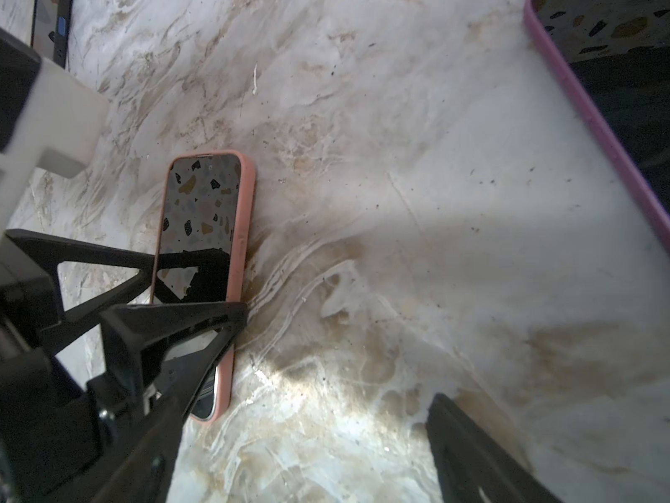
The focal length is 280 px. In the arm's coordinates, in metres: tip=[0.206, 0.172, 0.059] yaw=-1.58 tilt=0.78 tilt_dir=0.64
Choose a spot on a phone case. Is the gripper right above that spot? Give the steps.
Phone case: pixel (636, 184)
Going straight down, the gripper lands at: (351, 374)
Error right in the picture: about 0.097 m
Error up in the picture: about 0.068 m
Picture right, in the arm's axes = (cos(yaw), sin(yaw)) = (cos(-1.58), sin(-1.58)) = (-0.009, -1.000)
Picture up, in the arm's axes = (-sin(yaw), cos(yaw)) = (1.000, -0.009)
Move = error right * picture right + error up * picture up = 0.097 * (-0.009, -1.000) + 0.068 * (1.000, -0.009) = (0.067, -0.098) m
Target = tip + move = (0.206, 0.172) + (0.067, -0.098) = (0.273, 0.074) m
Length of the move = sqrt(0.067^2 + (-0.098)^2) = 0.119 m
Lined up (within 0.02 m)? 0.119 >= 0.02, so no
